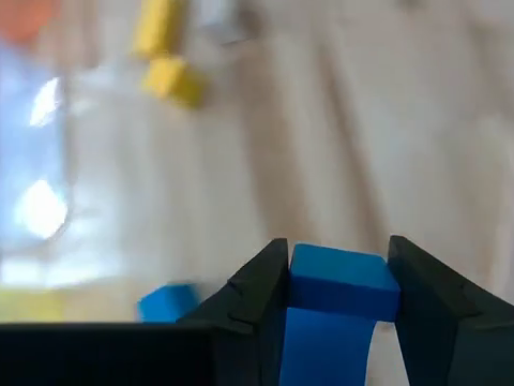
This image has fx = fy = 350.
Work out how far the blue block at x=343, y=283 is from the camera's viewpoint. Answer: 85 mm, roughly.
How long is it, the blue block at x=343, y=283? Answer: I'd put the blue block at x=343, y=283 at 27 mm.
